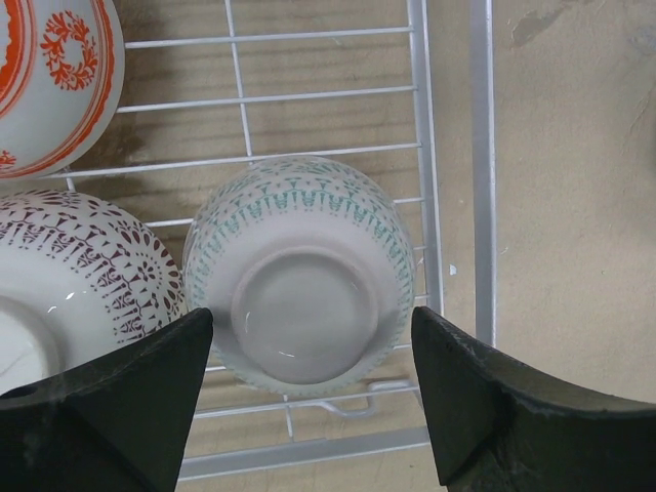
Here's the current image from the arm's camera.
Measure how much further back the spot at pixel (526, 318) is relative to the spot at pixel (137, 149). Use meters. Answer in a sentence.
I'd say 0.050 metres.
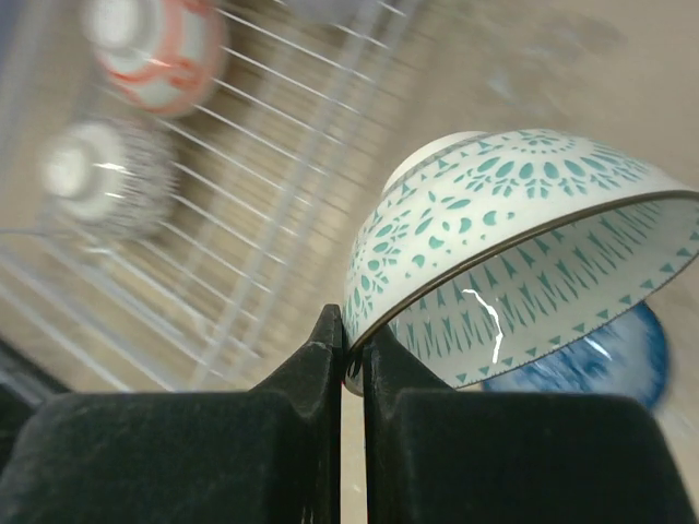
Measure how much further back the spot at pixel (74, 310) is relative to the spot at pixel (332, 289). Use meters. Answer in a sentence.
I'd say 0.095 metres.
